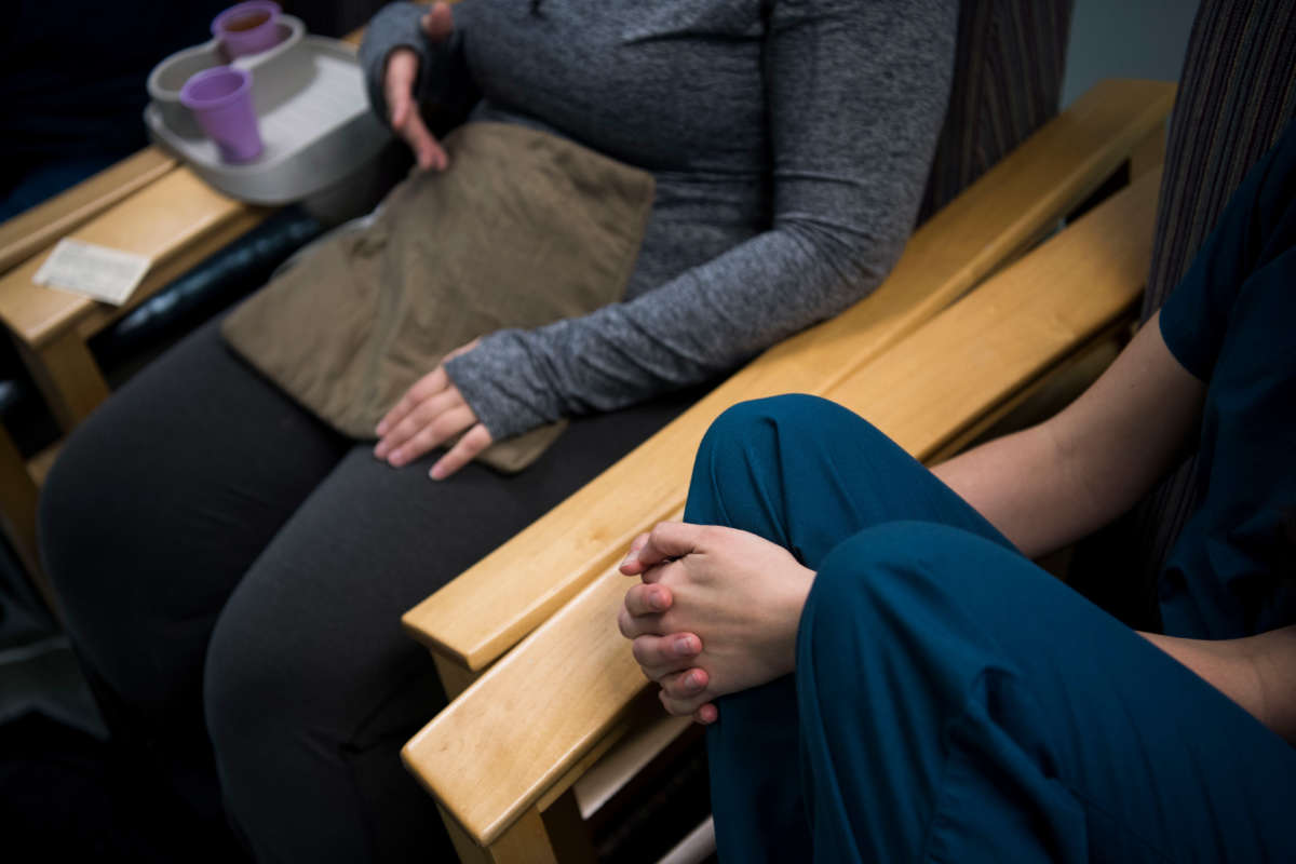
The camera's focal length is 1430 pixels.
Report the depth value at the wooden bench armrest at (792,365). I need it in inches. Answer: 37.8
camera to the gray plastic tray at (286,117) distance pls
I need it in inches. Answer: 50.7
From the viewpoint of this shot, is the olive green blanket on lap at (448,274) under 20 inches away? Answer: No.
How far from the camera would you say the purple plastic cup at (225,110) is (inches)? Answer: 46.3
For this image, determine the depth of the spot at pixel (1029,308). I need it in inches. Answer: 36.8
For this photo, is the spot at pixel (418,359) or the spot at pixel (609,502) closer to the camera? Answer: spot at pixel (609,502)
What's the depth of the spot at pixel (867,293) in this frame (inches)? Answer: 39.4
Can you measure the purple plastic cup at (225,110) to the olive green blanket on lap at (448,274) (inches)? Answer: 10.3
